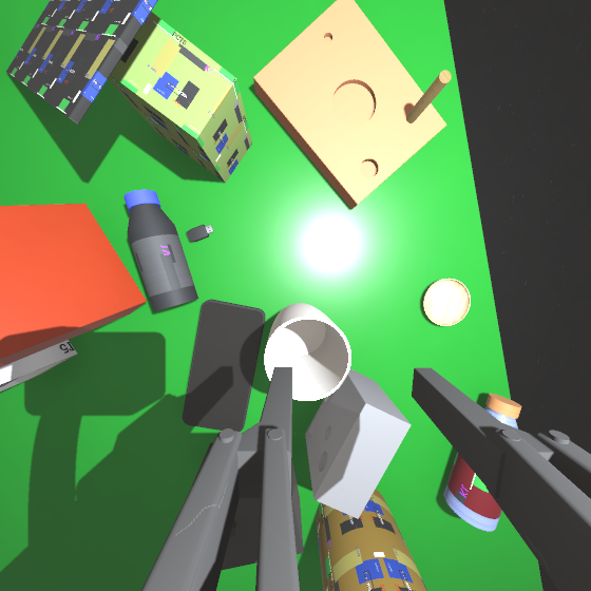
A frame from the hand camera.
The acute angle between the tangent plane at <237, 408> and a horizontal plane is 0°.
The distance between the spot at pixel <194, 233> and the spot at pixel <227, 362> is 0.149 metres.
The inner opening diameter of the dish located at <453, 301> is 0.054 metres.
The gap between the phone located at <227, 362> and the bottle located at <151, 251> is 0.007 metres.
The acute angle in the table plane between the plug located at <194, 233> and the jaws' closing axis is 22°.
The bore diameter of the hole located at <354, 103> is 0.045 metres.
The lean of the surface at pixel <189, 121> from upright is 90°.
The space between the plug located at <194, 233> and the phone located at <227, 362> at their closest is 0.066 metres.
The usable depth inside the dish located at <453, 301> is 0.007 metres.
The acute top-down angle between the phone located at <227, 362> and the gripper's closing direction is 79°.
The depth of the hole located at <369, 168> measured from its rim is 0.006 metres.
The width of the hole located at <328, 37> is 0.008 metres.
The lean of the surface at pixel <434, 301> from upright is 90°.
